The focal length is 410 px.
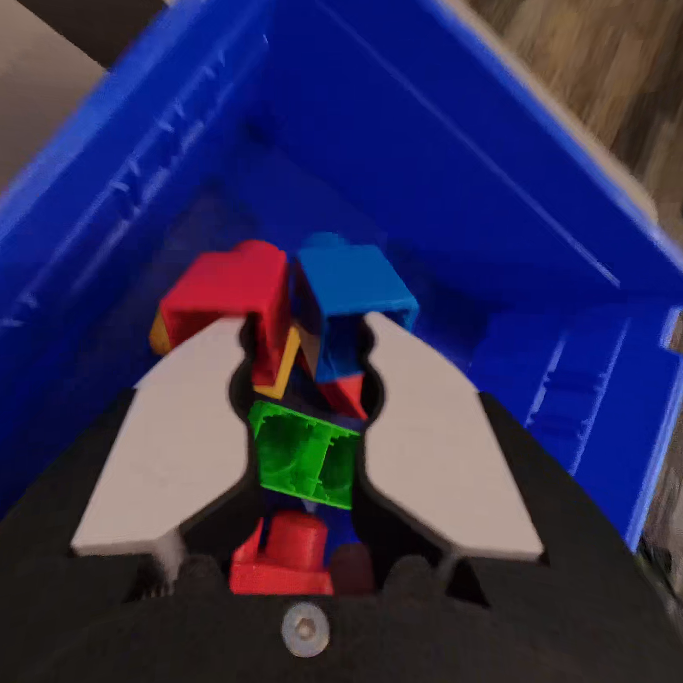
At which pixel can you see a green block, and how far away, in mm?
(302, 455), 175 mm

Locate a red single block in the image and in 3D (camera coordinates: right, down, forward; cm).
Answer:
(223, 291), at (-3.6, -1.5, 12.1)

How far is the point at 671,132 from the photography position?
5.724 ft

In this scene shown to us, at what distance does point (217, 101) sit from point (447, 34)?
0.081 meters

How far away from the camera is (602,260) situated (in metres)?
0.190

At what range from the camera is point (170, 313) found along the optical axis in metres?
0.115

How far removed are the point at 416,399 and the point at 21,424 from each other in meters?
0.154

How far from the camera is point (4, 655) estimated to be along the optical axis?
4.7 centimetres

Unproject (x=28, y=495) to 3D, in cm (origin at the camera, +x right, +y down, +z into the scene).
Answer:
(-5.3, 2.6, 6.5)

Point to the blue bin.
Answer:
(425,126)

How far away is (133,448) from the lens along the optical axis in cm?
7.5

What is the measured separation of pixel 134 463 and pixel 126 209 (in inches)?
3.48

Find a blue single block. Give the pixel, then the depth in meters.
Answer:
(350, 280), 0.132 meters

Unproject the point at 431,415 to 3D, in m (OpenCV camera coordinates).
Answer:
(0.018, 0.016, 0.090)

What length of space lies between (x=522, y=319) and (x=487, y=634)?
0.709 feet

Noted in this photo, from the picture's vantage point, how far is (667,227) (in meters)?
1.701

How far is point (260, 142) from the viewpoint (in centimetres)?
20.6

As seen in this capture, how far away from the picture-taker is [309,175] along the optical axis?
217 mm
